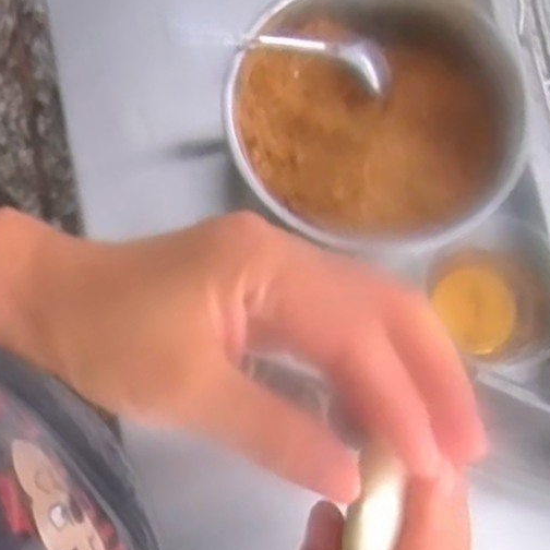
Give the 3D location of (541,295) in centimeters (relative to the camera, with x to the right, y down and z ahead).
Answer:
(16.0, 1.3, 50.6)

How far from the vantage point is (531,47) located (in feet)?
1.957

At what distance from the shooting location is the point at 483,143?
52.1cm

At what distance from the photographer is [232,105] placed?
19.73 inches

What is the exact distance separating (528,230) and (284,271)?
32.1cm

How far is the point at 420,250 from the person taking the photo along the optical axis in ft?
1.659

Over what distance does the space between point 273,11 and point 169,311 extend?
0.346 meters

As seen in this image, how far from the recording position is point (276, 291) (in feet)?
0.715

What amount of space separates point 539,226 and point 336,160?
5.01 inches

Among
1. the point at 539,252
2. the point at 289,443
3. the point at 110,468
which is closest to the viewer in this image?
the point at 289,443

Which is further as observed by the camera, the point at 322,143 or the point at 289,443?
the point at 322,143

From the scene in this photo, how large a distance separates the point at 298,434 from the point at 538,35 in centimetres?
47.3

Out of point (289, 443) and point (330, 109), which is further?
point (330, 109)

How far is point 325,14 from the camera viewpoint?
0.534 m

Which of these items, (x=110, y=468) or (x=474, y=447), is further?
(x=110, y=468)

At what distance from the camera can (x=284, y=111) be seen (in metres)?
0.530

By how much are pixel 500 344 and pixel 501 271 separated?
4.7 cm

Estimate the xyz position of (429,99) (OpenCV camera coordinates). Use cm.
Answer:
(9.9, -11.2, 54.2)

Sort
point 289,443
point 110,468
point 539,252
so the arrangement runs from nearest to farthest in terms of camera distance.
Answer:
1. point 289,443
2. point 110,468
3. point 539,252

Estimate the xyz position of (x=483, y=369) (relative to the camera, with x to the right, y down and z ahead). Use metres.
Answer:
(0.121, 0.055, 0.484)

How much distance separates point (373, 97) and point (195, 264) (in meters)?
0.351

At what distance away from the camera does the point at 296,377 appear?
0.217 meters

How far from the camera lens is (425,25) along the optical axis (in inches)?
20.63
